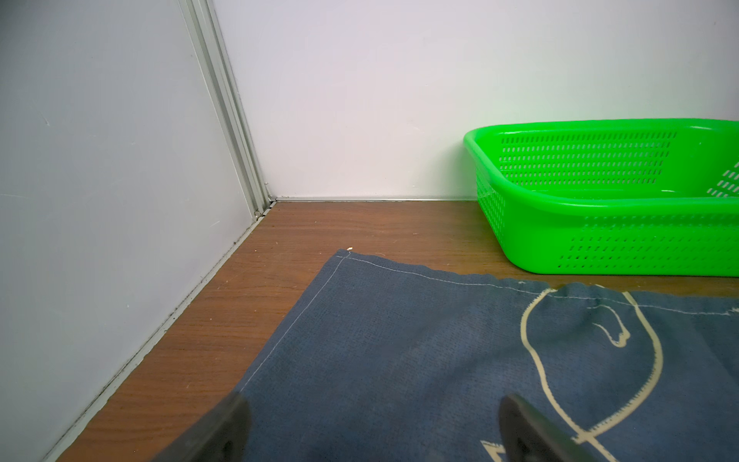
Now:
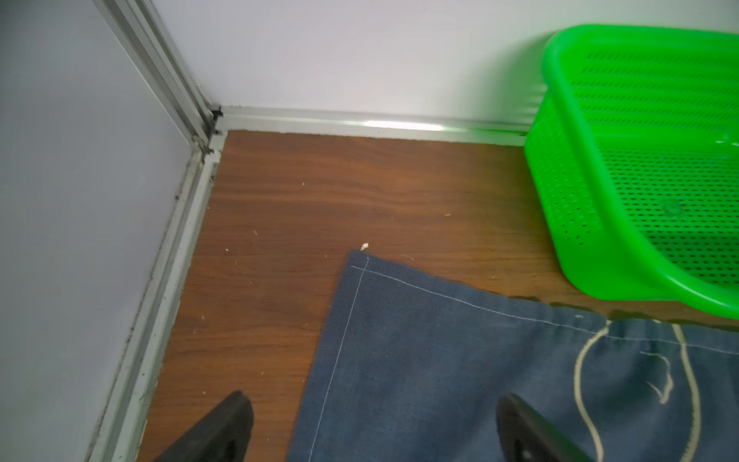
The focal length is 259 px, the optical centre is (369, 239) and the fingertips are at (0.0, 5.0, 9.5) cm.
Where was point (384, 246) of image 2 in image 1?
[364, 249]
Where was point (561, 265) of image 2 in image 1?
[503, 250]
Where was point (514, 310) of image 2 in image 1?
[463, 280]
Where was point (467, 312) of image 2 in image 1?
[422, 281]
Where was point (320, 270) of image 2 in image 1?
[314, 260]
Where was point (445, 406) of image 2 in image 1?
[394, 335]
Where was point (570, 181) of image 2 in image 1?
[492, 195]
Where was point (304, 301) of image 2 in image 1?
[298, 274]
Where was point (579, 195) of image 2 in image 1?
[495, 197]
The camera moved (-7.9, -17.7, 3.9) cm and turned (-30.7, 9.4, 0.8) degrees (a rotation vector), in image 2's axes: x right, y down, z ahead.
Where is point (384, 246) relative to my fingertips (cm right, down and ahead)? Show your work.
Match in image 1: (364, 249)
Lens distortion: small
Corrected for the turn = (364, 249) rotated by (30.7, -9.4, -0.8) degrees = (315, 97)
Parallax in y = 97 - 246 = -149 px
Pixels from centre = 97 - 239 = -142 px
Depth = (focal length * move down - pixels from centre * move ahead) / parallax = (259 * (-17.7) - (-142) * 3.9) / (-149) = (-4584.3 - (-553.8)) / (-149) = -4030.5 / (-149) = 27.1 cm
Right of the camera = (x - centre x) * depth / focal length = (384 - 369) * 27.1 / 259 = 1.6 cm
Down from the camera = (y - centre y) * depth / focal length = (246 - 239) * 27.1 / 259 = 0.7 cm
From the fingertips = (right, down, depth) - fingertips = (1.6, 0.7, 27.1) - (0.0, 5.0, 9.5) = (1.6, -4.3, 17.6) cm
Is that point where the fingertips would close? no
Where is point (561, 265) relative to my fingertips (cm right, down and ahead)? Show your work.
Match in image 1: (503, 250)
Lens distortion: small
Corrected for the turn = (503, 250) rotated by (30.7, -9.4, -0.8) degrees = (465, 102)
Parallax in y = 102 - 265 = -163 px
Pixels from centre = 102 - 239 = -137 px
Depth = (focal length * move down - pixels from centre * move ahead) / parallax = (259 * (-17.7) - (-137) * 3.9) / (-163) = (-4584.3 - (-534.3)) / (-163) = -4050 / (-163) = 24.8 cm
Right of the camera ~ 18.5 cm
Down from the camera ~ 2.2 cm
From the fingertips = (right, down, depth) - fingertips = (18.5, 2.2, 24.8) - (0.0, 5.0, 9.5) = (18.5, -2.8, 15.3) cm
Is that point where the fingertips would close? no
